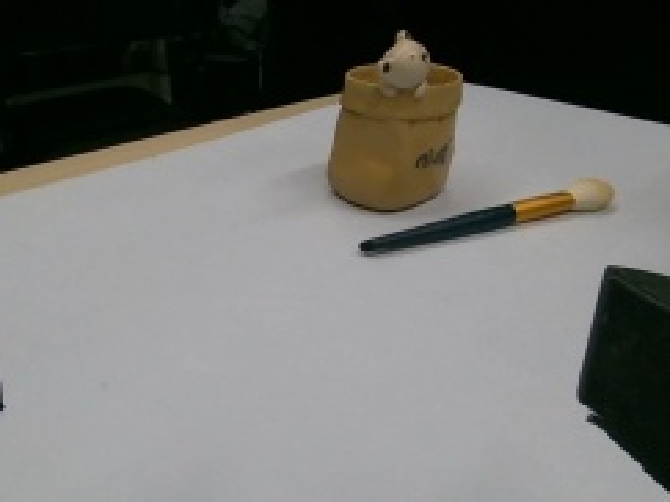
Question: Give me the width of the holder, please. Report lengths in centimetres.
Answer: 7.3

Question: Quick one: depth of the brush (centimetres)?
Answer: 35.8

